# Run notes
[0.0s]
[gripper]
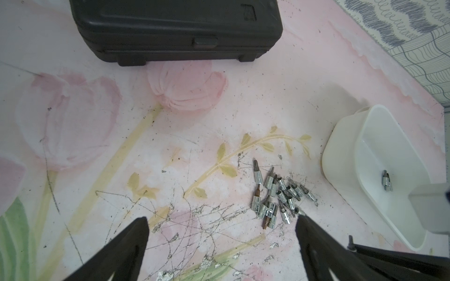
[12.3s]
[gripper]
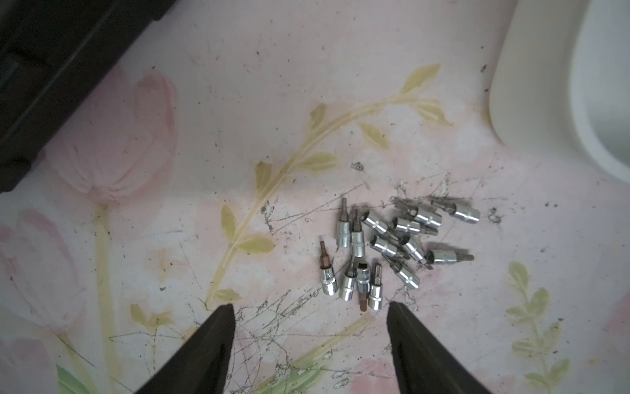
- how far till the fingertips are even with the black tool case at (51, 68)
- Looks like 74 mm.
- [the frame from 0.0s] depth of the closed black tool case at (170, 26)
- Somewhere near 154 mm.
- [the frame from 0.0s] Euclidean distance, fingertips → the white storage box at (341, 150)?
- 263 mm.
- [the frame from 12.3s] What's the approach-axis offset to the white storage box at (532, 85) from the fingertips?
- Approx. 61 mm.
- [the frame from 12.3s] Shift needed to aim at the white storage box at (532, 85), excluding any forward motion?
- 113 mm right and 82 mm up to line up with the white storage box at (532, 85).
